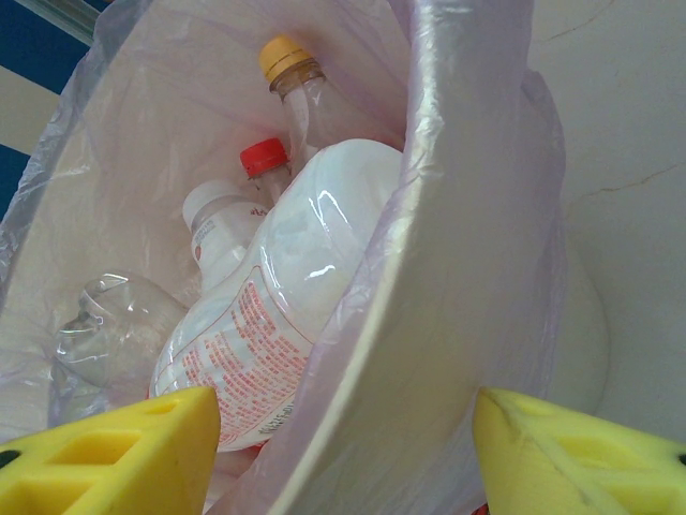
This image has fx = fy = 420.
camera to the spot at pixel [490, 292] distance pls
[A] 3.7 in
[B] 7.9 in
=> [A]
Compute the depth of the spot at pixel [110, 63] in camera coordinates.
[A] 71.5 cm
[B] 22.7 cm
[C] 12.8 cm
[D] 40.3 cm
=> [B]
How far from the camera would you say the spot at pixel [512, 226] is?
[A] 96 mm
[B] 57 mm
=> [A]
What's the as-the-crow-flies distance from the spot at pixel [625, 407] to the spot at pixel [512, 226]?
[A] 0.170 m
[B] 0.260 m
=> [B]
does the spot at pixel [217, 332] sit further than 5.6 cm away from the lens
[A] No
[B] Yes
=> [B]
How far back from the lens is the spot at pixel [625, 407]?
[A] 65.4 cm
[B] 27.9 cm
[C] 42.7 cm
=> [B]
